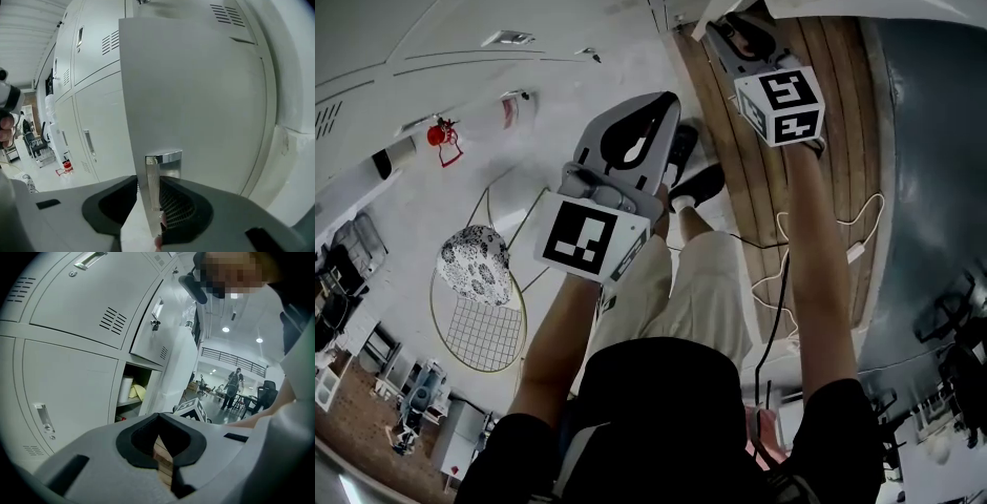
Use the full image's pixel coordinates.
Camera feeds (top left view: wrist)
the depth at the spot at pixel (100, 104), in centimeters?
The spot at pixel (100, 104) sits about 23.9 cm away.
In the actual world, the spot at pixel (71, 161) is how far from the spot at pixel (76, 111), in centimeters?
I get 37.6 cm.
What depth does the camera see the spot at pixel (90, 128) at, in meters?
Estimated at 0.273 m.
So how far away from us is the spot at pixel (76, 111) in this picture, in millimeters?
288 mm.
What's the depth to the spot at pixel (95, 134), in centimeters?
About 27.0 cm from the camera.
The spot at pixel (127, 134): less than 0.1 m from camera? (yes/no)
no
